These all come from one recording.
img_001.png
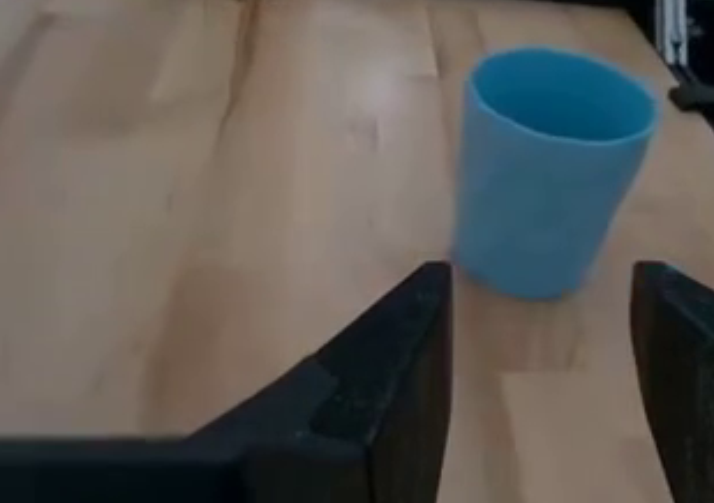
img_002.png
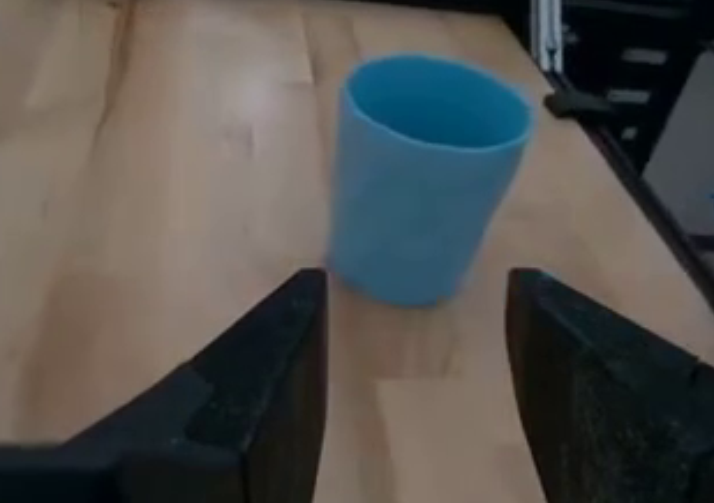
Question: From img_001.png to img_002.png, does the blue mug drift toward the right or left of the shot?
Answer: left

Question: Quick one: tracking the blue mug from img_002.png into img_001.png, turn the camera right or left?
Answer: right

